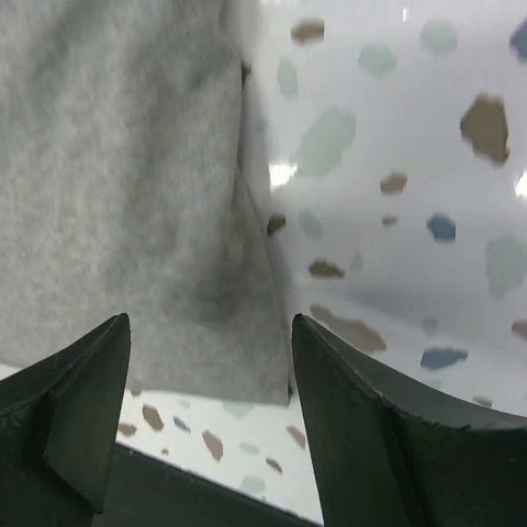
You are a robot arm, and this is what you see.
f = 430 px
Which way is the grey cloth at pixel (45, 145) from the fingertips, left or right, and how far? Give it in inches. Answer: It's 2.5 in to the left.
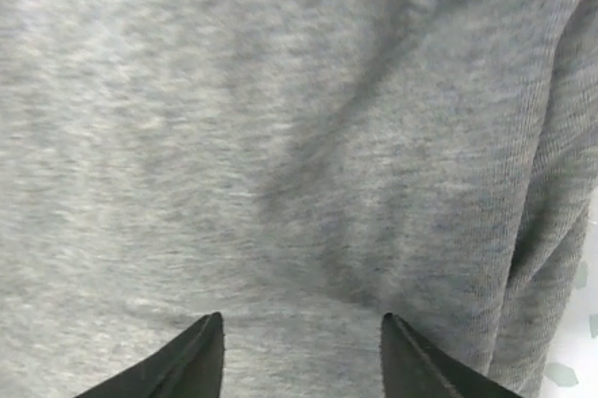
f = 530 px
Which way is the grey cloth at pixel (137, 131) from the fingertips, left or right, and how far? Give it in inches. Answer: It's 1.7 in to the left.
